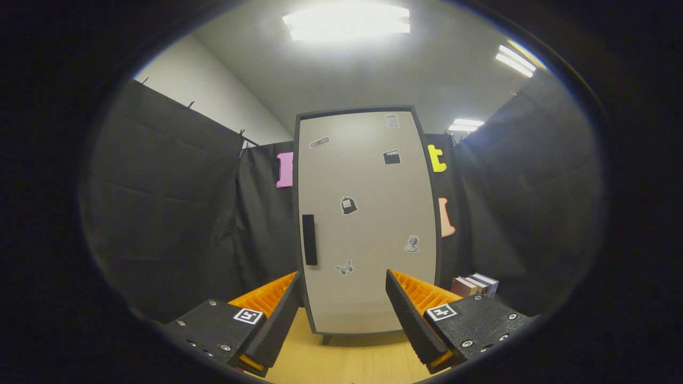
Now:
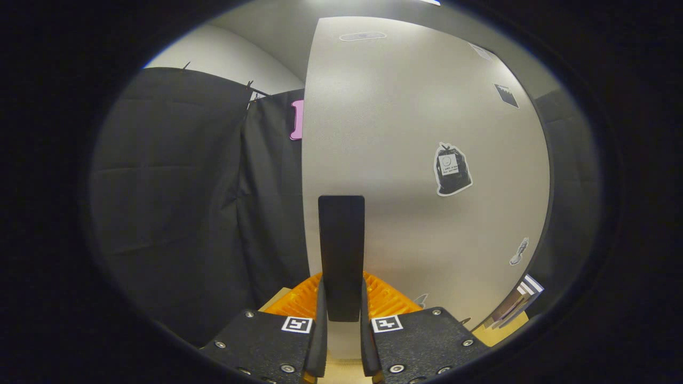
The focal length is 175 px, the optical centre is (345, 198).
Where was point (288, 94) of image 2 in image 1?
[273, 146]
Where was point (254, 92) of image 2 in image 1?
[245, 140]
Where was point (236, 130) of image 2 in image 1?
[231, 175]
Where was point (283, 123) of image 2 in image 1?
[270, 172]
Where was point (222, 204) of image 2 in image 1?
[221, 236]
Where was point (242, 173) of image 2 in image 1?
[237, 212]
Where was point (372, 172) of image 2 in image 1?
[318, 204]
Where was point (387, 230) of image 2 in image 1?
[325, 226]
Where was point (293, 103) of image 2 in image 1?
[278, 155]
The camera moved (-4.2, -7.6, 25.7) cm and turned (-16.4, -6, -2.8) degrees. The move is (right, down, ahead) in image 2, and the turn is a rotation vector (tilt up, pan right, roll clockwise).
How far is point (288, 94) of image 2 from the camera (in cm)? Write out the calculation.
Same point in image 1: (273, 146)
Lens distortion: too large to triangulate
Depth ≈ 112.1 cm
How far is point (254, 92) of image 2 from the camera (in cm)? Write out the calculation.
Same point in image 1: (245, 140)
Lens distortion: too large to triangulate
Depth ≈ 111.7 cm
